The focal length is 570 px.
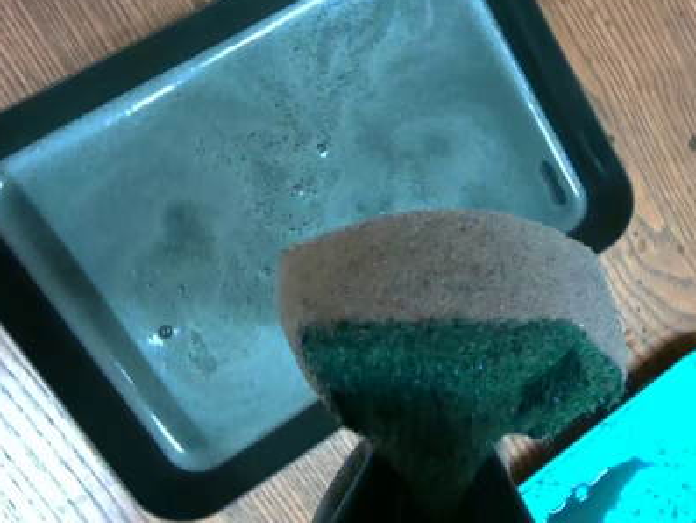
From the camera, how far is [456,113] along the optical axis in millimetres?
289

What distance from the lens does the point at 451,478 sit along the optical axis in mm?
72

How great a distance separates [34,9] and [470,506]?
0.300 m

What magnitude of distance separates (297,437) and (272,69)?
0.582 feet

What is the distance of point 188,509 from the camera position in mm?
262

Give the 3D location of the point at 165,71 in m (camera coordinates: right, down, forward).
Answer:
(-0.083, -0.088, 0.276)

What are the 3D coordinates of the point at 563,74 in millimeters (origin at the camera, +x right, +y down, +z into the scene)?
(105, -91, 263)

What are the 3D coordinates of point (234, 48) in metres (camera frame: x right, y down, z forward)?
(-0.053, -0.101, 0.278)

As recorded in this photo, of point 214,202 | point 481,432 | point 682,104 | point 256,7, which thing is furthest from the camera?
point 682,104

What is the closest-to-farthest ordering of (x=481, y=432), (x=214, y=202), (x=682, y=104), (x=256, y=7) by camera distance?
(x=481, y=432), (x=256, y=7), (x=214, y=202), (x=682, y=104)

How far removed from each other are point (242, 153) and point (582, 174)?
17.6 centimetres

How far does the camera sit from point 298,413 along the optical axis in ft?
0.970

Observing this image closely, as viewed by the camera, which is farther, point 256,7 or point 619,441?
point 619,441

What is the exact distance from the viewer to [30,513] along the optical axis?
29.5cm

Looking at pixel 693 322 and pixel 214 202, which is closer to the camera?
pixel 214 202

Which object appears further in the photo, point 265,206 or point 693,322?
point 693,322

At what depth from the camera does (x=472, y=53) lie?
28.7 cm

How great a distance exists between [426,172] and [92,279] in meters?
0.167

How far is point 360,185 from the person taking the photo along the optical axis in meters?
0.289

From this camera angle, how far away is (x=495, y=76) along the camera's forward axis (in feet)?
0.948

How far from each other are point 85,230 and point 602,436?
292 millimetres

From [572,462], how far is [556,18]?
249 millimetres

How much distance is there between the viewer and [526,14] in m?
0.263
